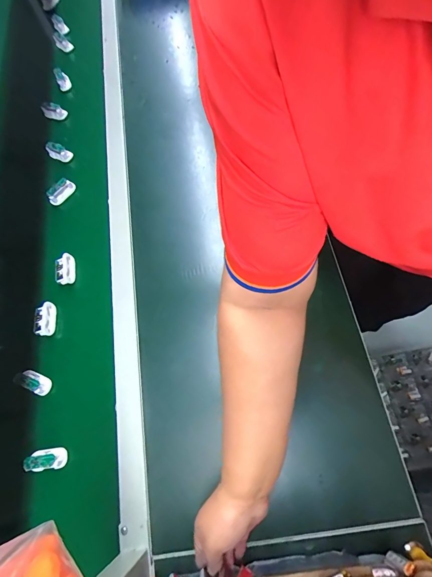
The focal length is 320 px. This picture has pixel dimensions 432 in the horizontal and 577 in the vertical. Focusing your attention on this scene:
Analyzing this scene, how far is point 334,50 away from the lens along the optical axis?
0.536ft

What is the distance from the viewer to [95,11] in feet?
3.33

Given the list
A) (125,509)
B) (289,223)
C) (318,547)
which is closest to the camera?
(289,223)

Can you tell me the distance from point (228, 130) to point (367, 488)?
18.31 inches

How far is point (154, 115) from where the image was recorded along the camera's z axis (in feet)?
2.60

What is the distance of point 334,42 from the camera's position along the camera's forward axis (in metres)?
0.16

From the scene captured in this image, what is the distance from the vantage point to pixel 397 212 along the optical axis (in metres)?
0.23

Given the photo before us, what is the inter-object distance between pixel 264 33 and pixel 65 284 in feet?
1.73

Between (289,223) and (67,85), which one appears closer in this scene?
(289,223)

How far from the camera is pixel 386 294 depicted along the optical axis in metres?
0.87

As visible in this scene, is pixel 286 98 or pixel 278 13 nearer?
pixel 278 13

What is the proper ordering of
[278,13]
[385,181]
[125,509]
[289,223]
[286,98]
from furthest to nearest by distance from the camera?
[125,509] → [289,223] → [385,181] → [286,98] → [278,13]

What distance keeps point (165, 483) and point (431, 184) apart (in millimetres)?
481

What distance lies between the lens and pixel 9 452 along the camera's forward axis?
2.244 feet

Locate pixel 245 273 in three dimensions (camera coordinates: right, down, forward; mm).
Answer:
(27, -14, 297)

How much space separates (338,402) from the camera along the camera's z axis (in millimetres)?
461

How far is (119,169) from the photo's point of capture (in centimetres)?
67.2

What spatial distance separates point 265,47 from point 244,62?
0.054 feet

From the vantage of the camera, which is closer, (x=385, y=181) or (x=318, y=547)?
(x=385, y=181)

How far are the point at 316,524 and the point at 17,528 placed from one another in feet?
2.13

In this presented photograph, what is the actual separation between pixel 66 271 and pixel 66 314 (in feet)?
0.26

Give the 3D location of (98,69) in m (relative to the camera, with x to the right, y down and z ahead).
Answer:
(-0.358, -0.664, 0.969)

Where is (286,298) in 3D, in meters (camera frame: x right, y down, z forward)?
(0.072, 0.010, 0.324)
